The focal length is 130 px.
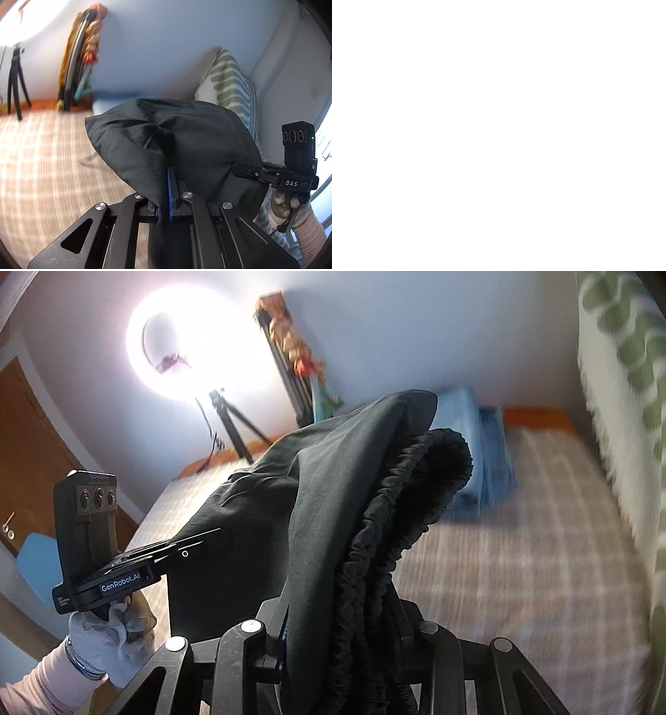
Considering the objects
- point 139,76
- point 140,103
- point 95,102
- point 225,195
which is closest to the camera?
point 225,195

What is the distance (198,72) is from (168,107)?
417mm

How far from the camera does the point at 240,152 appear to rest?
0.159m

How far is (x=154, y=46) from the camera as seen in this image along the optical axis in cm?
33.6

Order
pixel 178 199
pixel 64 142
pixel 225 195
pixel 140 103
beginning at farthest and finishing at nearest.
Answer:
pixel 64 142, pixel 140 103, pixel 225 195, pixel 178 199

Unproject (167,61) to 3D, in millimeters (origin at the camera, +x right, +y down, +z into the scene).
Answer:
(12, -276, 406)

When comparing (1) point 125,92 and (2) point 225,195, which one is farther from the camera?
(1) point 125,92

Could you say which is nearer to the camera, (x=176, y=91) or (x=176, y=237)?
(x=176, y=237)

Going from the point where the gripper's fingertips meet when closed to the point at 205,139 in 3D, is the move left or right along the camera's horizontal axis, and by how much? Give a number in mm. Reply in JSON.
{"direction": "right", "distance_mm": 57}

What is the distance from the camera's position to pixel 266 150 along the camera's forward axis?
853 mm

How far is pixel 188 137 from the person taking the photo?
0.169 m

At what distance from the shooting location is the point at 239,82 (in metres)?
0.462

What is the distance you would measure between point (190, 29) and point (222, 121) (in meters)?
0.386

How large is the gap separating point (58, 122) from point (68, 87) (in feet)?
0.311

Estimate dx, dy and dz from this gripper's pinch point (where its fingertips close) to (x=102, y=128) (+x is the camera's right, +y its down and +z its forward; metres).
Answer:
(-0.071, -0.045, 0.004)

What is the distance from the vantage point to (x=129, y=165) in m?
0.105

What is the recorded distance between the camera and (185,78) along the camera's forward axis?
0.506 m

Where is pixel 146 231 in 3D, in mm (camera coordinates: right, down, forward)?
(-31, 161, 174)

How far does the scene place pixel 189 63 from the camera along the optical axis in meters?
0.456

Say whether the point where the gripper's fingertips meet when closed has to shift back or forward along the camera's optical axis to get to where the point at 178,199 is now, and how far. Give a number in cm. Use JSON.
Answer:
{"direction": "back", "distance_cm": 5.5}

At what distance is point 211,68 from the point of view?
1.653 feet

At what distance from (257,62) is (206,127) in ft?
3.095

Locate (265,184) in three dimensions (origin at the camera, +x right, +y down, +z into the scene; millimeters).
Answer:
(148, 70, 133)

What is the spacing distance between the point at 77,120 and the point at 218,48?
24.68 inches

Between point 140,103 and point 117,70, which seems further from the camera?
point 117,70

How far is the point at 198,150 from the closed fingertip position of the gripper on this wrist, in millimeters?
55

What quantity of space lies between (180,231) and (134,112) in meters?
0.160
